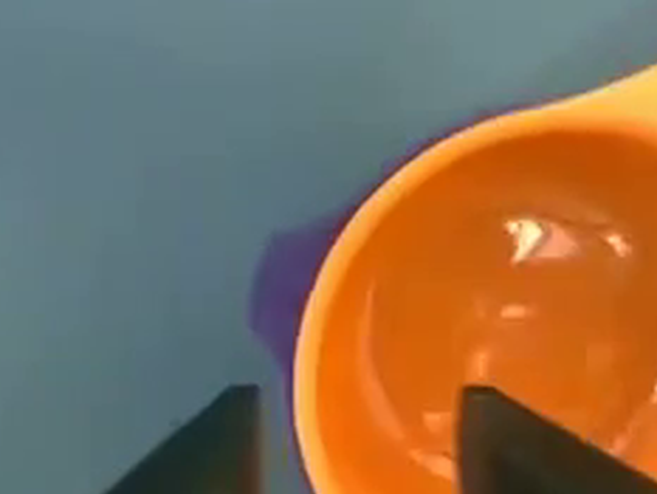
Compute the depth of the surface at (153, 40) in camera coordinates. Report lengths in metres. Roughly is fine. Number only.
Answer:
0.18
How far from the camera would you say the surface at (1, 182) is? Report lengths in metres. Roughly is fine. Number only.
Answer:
0.18
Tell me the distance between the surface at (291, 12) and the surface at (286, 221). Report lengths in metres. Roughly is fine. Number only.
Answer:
0.04
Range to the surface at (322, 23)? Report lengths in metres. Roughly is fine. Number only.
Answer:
0.18
